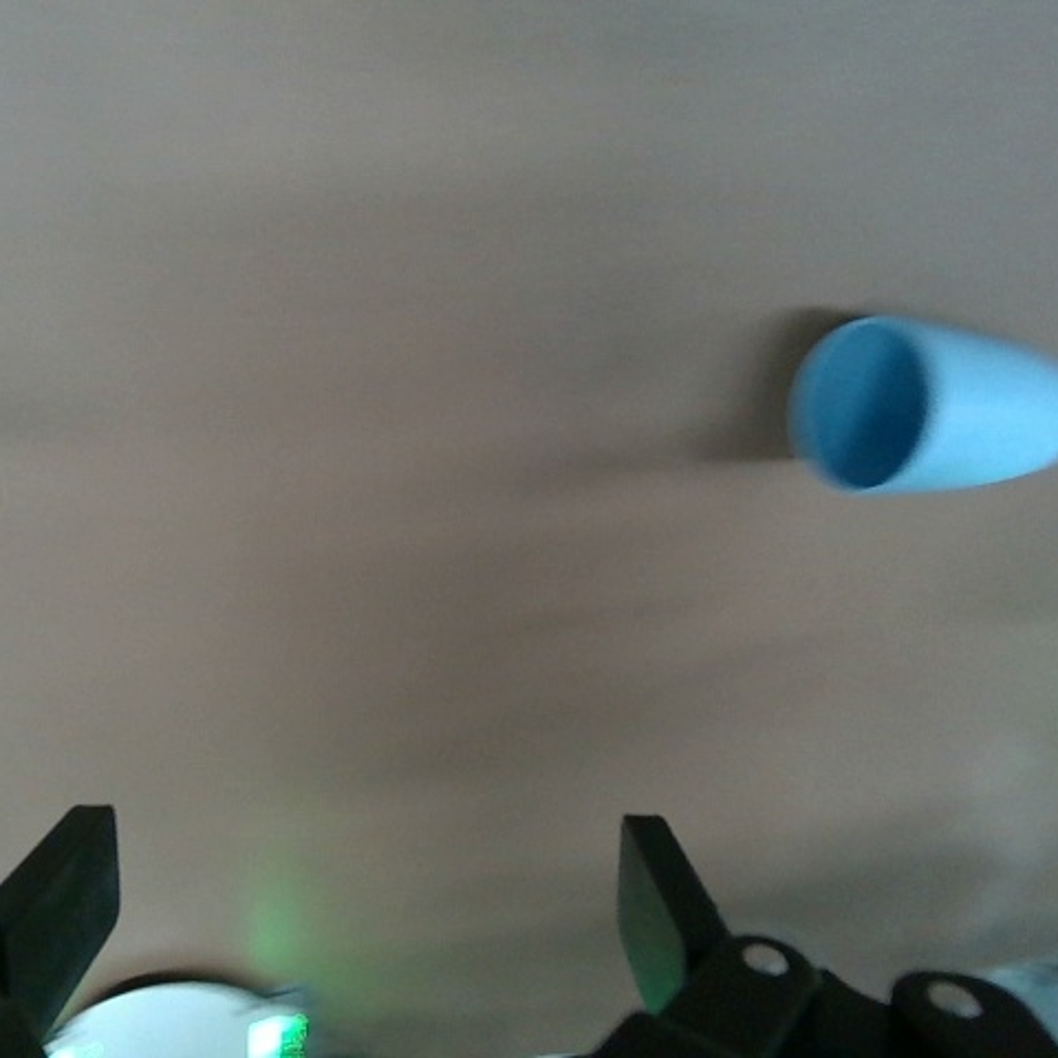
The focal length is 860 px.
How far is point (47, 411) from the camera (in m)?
0.358
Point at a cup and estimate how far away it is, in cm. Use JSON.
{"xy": [937, 408], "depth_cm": 34.2}
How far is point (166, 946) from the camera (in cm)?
58.6
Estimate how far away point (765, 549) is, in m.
0.472
